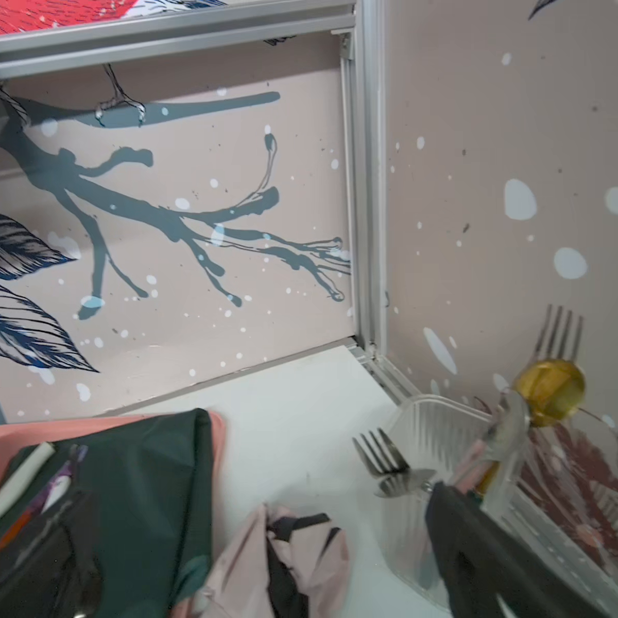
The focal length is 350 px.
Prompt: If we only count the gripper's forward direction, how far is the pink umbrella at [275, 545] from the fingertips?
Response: Around 3.6 inches.

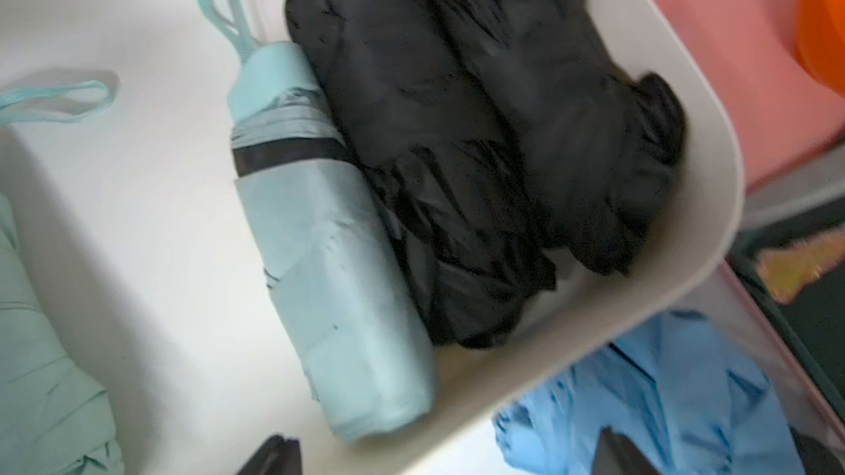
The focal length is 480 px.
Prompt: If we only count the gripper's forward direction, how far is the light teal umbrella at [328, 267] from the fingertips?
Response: Around 3.5 inches.

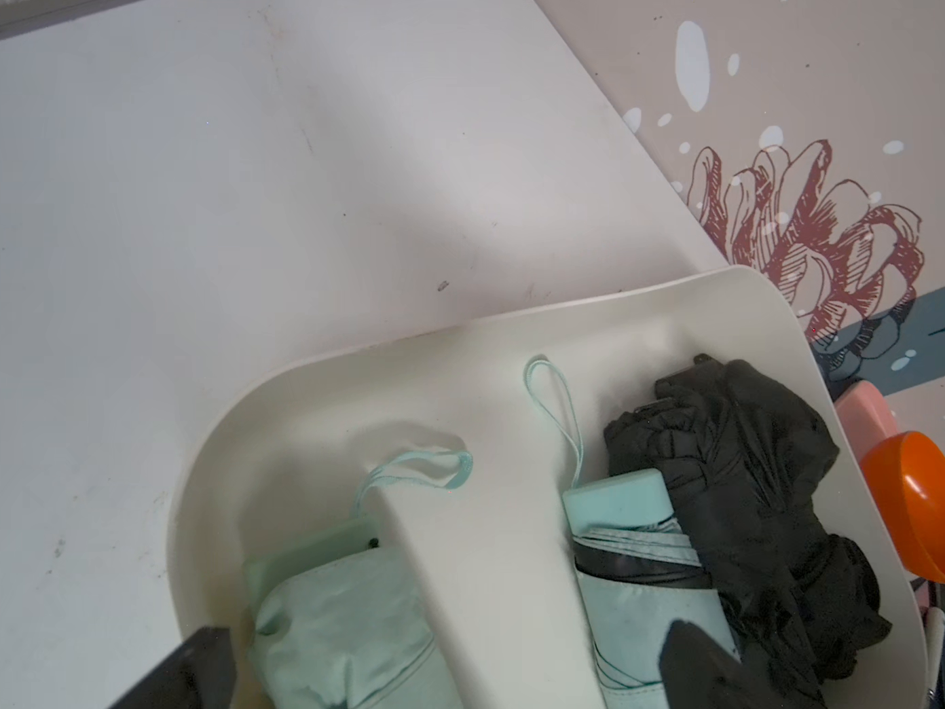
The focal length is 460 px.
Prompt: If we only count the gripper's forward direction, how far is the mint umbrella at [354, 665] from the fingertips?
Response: Around 1.2 inches.

